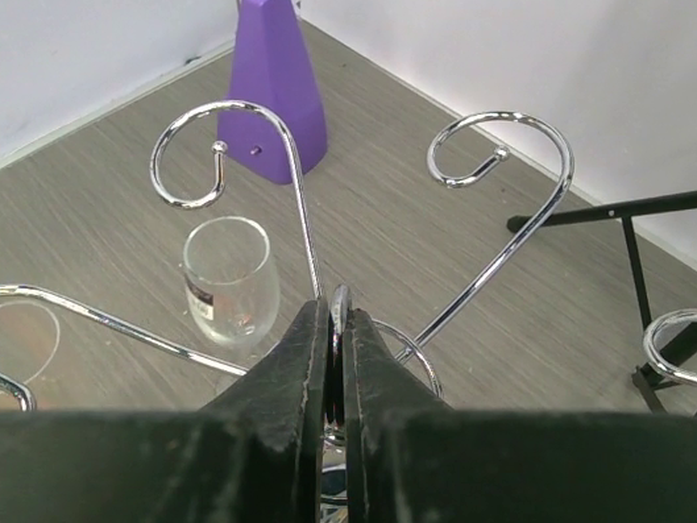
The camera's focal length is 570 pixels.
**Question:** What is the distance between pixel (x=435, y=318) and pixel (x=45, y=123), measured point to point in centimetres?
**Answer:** 55.8

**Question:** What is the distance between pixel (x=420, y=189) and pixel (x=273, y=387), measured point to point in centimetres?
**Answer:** 57.8

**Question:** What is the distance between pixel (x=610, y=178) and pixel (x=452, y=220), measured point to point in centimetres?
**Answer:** 19.0

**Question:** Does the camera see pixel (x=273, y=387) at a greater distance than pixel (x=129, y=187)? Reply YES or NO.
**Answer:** NO

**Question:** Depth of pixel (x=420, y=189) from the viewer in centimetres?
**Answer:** 65.2

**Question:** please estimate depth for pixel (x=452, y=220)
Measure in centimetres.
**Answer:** 62.8

